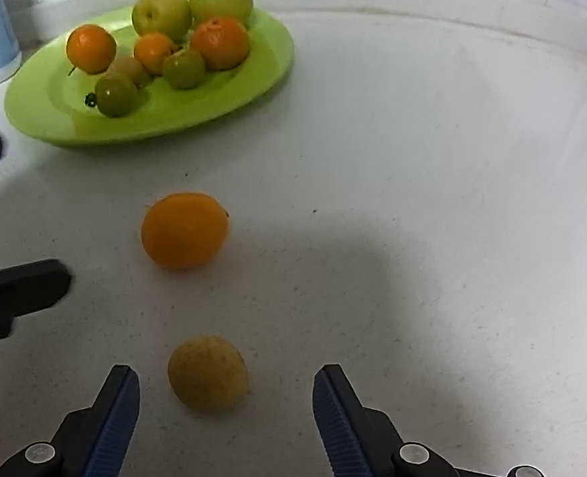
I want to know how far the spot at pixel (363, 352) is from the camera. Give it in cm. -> 16.5 cm
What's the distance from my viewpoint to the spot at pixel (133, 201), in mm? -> 207 mm
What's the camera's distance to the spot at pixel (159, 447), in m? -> 0.134 m
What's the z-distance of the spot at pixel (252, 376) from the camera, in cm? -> 15.5 cm
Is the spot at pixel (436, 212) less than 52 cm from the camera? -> Yes
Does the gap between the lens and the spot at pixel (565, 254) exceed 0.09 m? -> Yes
